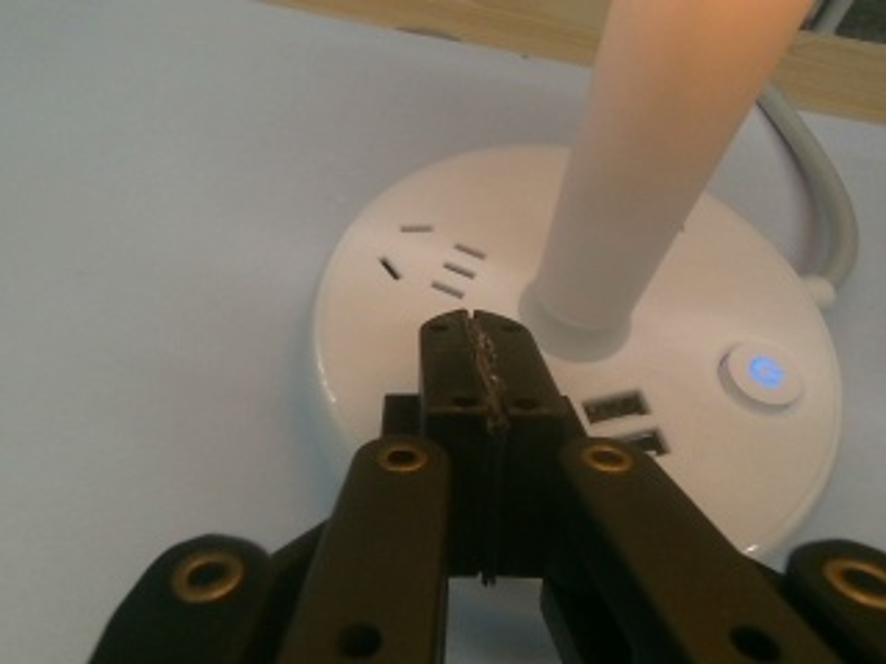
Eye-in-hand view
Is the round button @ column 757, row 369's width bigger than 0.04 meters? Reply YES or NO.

NO

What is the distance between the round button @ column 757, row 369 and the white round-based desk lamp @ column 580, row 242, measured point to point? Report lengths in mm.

54 millimeters

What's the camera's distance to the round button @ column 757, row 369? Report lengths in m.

0.129 meters

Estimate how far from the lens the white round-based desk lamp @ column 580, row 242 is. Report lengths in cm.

10.9 centimeters

